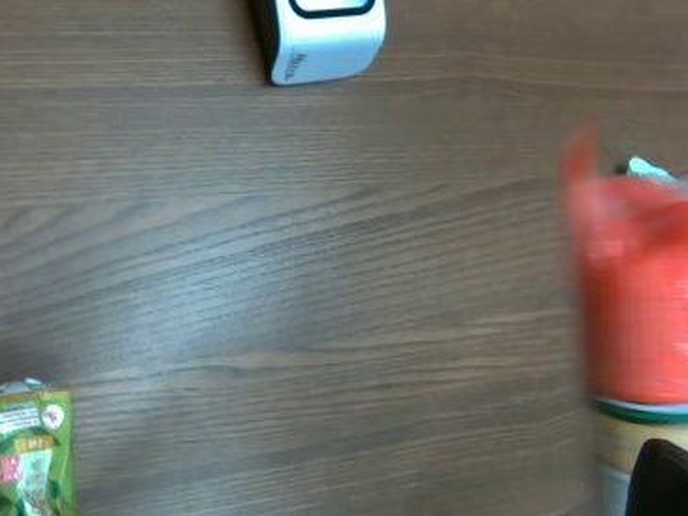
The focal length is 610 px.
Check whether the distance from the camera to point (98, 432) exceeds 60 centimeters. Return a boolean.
false
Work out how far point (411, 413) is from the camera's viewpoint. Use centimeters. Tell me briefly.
Point (411, 413) sits 49 centimeters from the camera.
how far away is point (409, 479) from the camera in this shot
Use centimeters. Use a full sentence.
Relative to the camera, point (409, 479) sits at a depth of 47 centimeters.
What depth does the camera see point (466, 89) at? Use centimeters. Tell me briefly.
The picture puts point (466, 89) at a depth of 57 centimeters.
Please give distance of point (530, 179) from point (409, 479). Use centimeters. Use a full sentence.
In the real scene, point (530, 179) and point (409, 479) are separated by 29 centimeters, point to point.
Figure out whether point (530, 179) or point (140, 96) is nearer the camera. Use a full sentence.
Of point (140, 96) and point (530, 179), the camera is closer to point (140, 96).
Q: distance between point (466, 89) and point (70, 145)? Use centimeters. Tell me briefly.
The straight-line distance between point (466, 89) and point (70, 145) is 35 centimeters.
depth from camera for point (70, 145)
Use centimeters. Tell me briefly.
The camera is separated from point (70, 145) by 43 centimeters.
